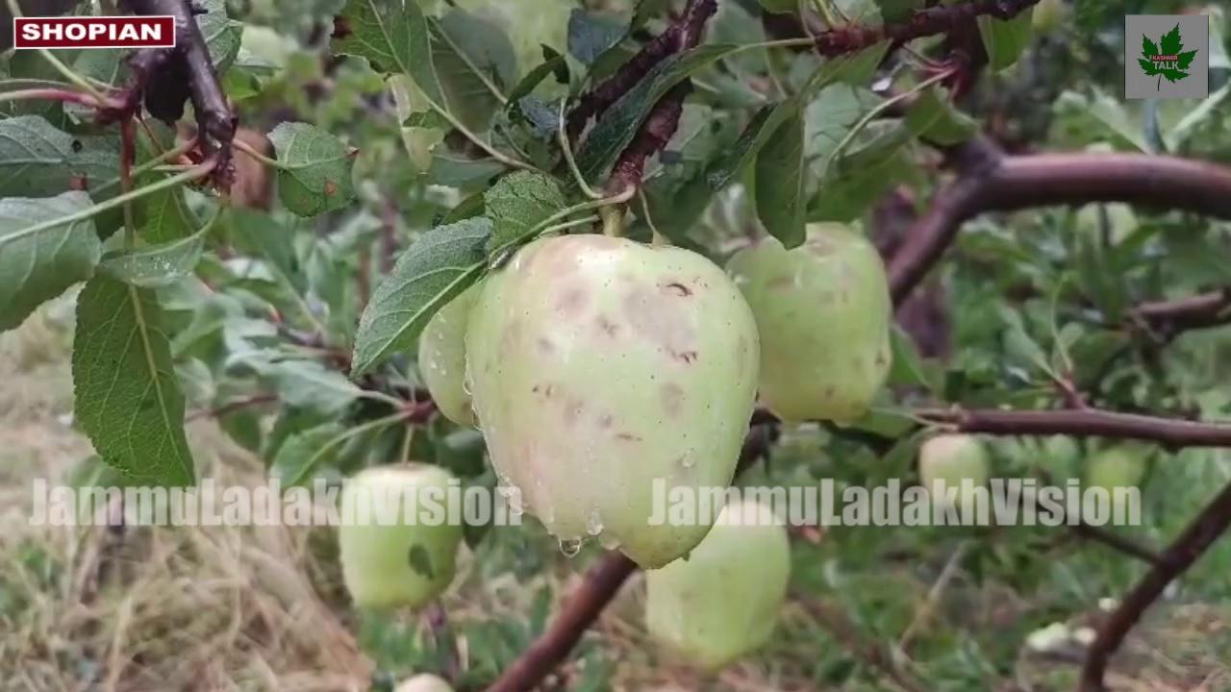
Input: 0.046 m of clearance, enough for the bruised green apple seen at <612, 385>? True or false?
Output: False.
